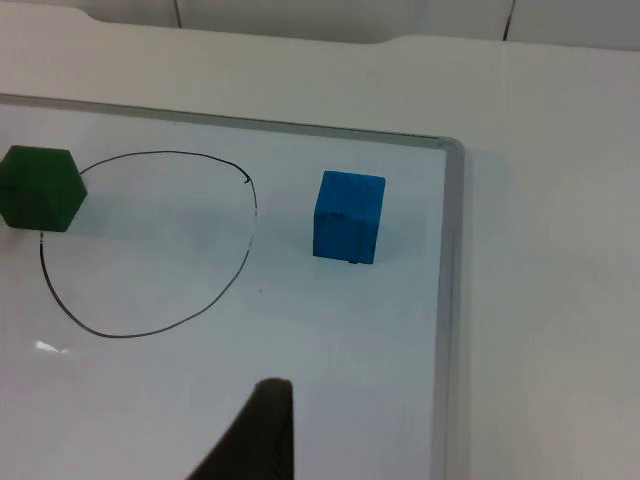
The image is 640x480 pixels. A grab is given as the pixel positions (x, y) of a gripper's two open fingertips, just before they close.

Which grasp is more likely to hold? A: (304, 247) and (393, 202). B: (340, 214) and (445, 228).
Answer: A

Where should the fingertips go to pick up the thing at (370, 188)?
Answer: [[305, 216], [393, 228]]

